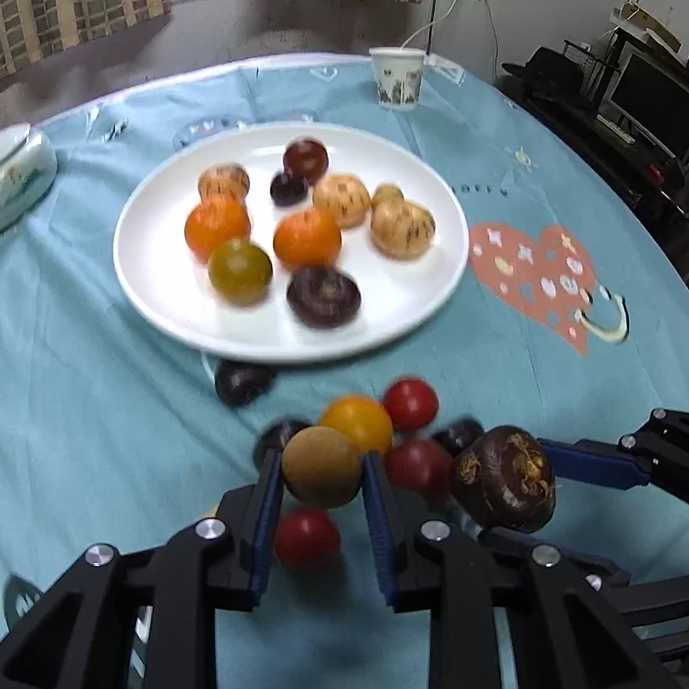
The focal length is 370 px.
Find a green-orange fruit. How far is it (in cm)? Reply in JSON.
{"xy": [240, 271], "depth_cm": 20.6}
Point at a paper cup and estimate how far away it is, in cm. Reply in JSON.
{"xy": [397, 78], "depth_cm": 34.8}
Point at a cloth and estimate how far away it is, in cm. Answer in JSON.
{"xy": [49, 405], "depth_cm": 19.7}
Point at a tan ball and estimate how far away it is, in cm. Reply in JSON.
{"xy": [321, 474], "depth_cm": 10.9}
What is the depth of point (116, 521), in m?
0.170
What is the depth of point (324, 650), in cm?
14.8
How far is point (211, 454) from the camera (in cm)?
19.4
